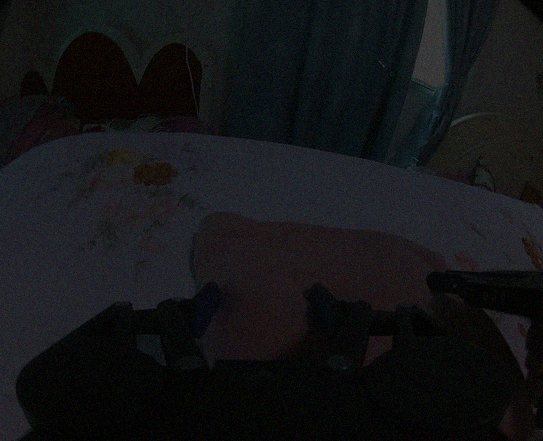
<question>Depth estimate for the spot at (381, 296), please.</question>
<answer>17 centimeters</answer>
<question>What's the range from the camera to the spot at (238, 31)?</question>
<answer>98 centimeters</answer>
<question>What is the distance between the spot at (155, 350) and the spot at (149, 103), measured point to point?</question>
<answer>132 centimeters</answer>
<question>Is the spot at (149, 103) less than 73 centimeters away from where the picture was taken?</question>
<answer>No</answer>
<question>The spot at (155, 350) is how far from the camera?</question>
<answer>13 centimeters</answer>
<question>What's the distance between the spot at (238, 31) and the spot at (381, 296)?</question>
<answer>129 centimeters</answer>
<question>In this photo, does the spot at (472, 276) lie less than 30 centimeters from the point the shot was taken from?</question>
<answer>Yes</answer>
